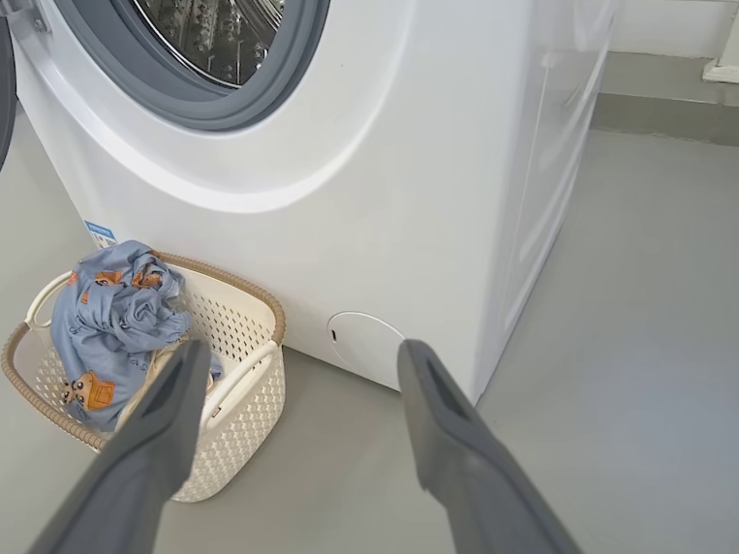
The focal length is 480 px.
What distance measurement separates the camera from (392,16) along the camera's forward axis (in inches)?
11.30

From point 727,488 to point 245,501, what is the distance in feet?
1.38

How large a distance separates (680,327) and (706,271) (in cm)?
11.4

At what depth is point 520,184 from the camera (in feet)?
1.09

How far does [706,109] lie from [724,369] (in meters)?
0.51

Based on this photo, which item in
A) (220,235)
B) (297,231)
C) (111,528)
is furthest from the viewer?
(220,235)

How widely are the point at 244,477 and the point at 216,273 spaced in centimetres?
21.6

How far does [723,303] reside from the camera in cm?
61.4

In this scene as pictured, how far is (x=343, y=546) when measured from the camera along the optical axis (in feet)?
1.37

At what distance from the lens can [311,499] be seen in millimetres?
449

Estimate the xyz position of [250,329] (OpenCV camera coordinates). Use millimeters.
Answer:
(-131, 58, 516)

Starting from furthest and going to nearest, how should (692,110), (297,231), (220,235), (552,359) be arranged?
(692,110)
(552,359)
(220,235)
(297,231)

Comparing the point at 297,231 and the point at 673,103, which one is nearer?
the point at 297,231

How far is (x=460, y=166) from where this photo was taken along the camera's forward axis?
313mm

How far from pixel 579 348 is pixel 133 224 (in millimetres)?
543

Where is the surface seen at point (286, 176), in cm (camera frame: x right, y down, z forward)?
(-7.2, -8.8, 40.8)

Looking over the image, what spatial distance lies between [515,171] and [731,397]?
380 millimetres

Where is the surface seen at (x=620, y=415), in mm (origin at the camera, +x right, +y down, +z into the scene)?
(242, 135, 510)

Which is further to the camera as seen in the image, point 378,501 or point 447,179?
point 378,501

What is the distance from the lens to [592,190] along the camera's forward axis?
0.81 metres

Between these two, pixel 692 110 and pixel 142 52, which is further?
pixel 692 110

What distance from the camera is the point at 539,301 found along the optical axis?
2.079ft

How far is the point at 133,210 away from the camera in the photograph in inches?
21.07
